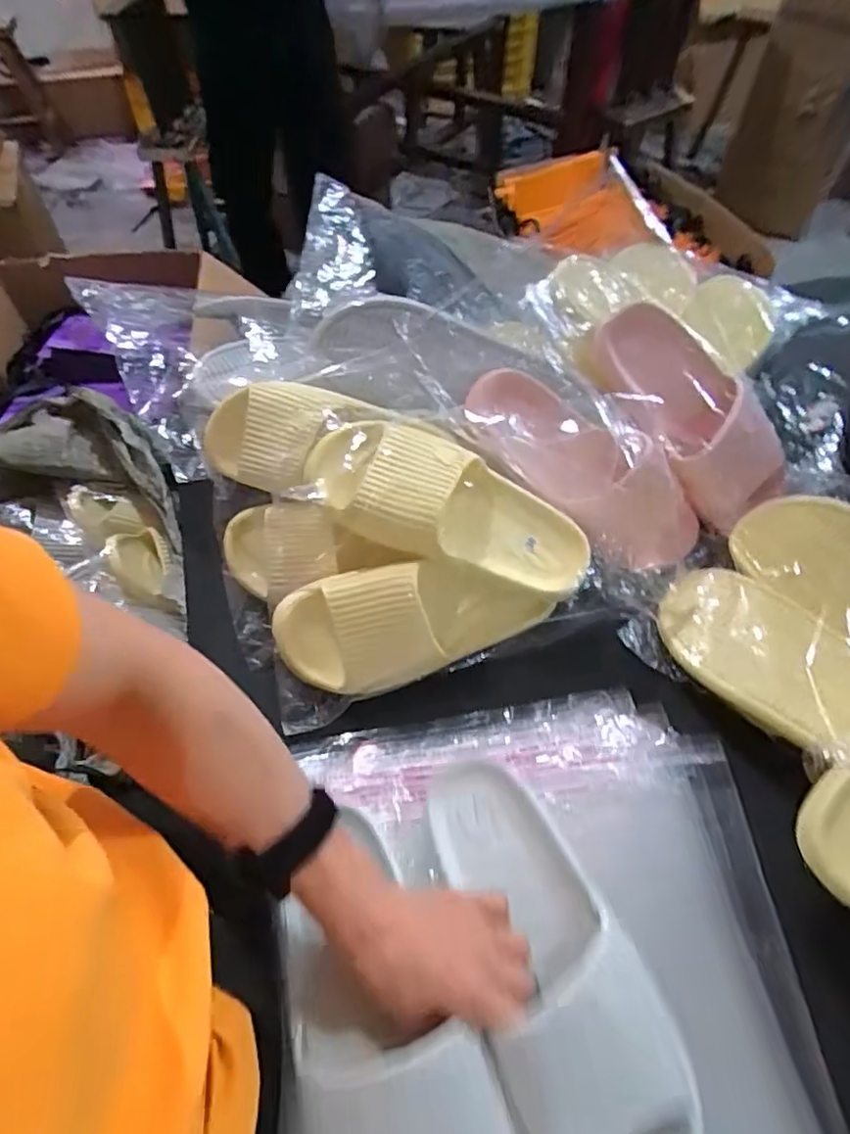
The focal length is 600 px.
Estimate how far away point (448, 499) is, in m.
0.48
